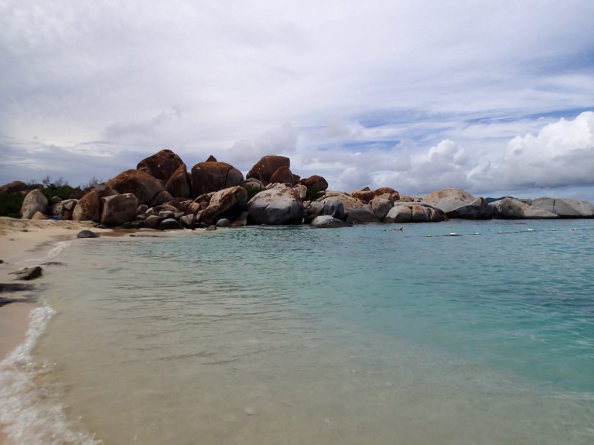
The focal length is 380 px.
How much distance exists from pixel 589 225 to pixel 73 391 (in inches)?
1137

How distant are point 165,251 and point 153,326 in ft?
25.6

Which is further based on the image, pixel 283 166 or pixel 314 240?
pixel 283 166

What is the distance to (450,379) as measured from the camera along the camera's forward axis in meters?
2.92

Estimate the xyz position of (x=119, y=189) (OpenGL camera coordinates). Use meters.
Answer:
(-11.07, 2.08, -23.38)

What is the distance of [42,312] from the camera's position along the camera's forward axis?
14.3 ft

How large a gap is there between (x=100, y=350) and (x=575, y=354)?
4.29 meters

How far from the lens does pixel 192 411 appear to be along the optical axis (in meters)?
2.33

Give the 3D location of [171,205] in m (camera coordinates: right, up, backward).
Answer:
(-7.82, 1.03, -23.50)

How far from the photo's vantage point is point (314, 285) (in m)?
6.48

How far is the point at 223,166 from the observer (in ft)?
94.9

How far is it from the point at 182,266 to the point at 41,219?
1460cm

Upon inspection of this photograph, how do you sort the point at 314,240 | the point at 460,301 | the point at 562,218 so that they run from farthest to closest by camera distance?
the point at 562,218, the point at 314,240, the point at 460,301

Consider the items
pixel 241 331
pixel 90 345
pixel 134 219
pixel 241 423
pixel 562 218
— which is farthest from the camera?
pixel 562 218

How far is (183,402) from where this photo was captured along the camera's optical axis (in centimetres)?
242

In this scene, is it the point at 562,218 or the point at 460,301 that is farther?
the point at 562,218

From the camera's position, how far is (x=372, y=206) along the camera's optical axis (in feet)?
90.6

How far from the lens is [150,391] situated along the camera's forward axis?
2.55m

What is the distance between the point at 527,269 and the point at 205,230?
1536 centimetres

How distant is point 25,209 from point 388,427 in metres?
23.6

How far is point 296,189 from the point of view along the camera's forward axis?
91.2ft

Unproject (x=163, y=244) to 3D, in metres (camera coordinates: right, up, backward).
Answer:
(-4.73, -0.79, -13.29)

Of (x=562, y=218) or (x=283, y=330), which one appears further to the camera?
(x=562, y=218)
